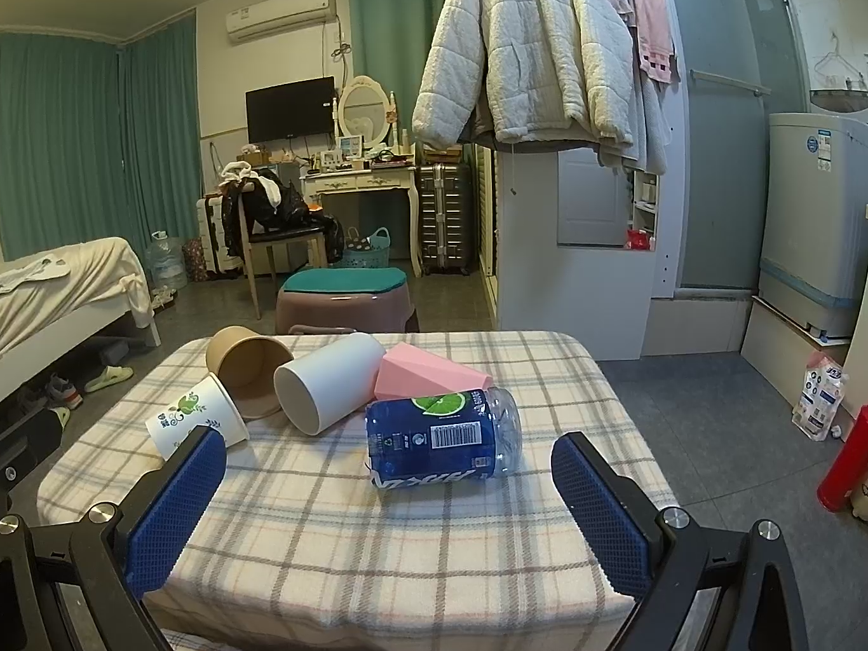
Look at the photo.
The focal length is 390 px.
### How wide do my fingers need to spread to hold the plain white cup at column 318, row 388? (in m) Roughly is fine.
0.07 m

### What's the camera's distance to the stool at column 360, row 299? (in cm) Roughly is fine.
86 cm

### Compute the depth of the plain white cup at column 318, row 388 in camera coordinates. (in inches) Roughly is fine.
13 in

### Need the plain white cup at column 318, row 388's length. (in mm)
104 mm

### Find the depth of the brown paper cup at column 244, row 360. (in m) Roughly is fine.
0.41 m

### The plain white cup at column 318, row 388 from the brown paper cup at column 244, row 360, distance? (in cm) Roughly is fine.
13 cm

